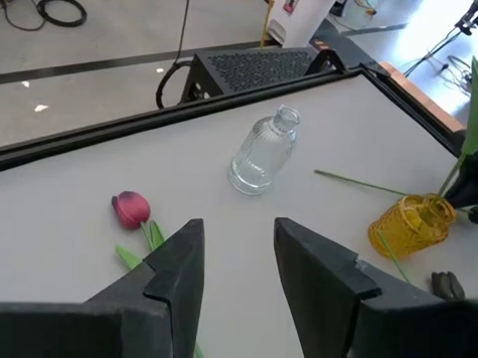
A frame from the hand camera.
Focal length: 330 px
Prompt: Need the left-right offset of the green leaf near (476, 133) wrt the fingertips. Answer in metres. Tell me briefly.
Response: Approximately 0.262 m right.

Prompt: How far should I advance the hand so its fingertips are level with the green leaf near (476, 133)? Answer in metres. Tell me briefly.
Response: 0.227 m from the fingertips.

